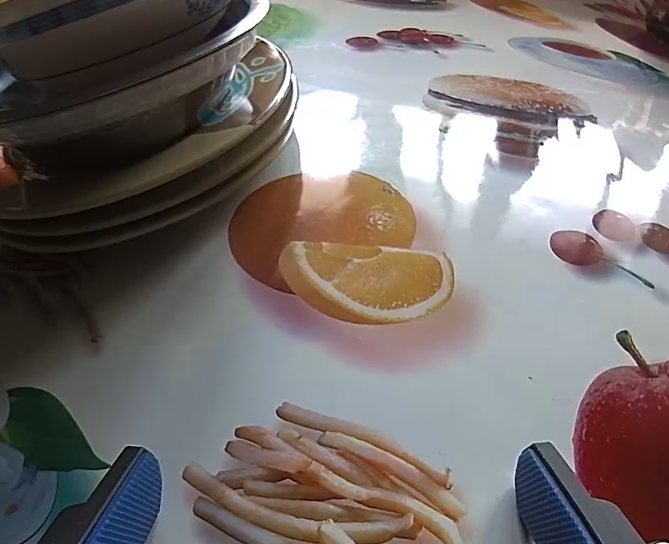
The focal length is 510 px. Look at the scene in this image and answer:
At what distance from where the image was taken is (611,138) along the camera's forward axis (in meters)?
0.221

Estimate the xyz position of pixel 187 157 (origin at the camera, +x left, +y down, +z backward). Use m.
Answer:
(0.046, -0.036, -0.151)

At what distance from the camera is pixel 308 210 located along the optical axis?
182 mm

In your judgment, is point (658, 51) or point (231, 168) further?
point (658, 51)

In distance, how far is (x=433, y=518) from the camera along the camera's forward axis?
0.107m

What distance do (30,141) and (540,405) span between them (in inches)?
6.67

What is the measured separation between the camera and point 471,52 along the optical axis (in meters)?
0.287

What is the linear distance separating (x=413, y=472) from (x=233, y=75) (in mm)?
171

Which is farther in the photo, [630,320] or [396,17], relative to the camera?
[396,17]

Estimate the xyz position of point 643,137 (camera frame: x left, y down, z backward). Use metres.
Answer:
(-0.162, -0.074, -0.226)

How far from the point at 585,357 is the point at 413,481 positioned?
6.5 centimetres

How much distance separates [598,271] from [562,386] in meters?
0.052

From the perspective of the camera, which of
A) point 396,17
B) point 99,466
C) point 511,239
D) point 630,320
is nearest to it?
point 99,466

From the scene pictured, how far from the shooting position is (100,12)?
12.3cm

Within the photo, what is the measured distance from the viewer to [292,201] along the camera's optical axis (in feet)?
0.607

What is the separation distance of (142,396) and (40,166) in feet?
0.295

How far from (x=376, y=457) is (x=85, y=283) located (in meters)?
0.114

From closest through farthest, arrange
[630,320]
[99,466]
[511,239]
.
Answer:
[99,466]
[630,320]
[511,239]

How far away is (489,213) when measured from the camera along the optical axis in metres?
0.180

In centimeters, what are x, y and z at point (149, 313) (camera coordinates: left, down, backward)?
(5.8, 1.2, -15.1)

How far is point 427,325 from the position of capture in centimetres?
14.6

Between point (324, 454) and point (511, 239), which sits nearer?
point (324, 454)

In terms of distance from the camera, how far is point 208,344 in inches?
5.63
